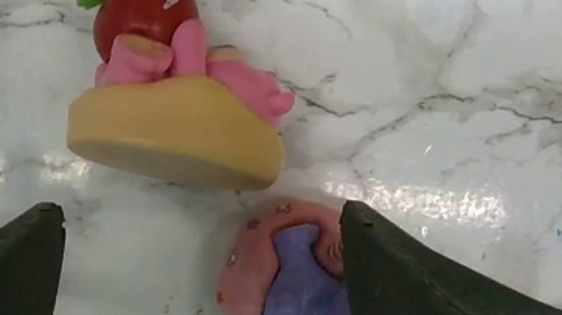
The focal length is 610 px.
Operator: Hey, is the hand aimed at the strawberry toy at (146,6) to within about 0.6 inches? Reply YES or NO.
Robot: NO.
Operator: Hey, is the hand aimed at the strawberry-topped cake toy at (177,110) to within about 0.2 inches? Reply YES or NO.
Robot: NO.
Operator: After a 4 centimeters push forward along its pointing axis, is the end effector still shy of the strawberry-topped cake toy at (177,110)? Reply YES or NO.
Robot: NO.
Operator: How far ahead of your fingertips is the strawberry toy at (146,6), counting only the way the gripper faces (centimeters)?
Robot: About 5.1 centimeters.
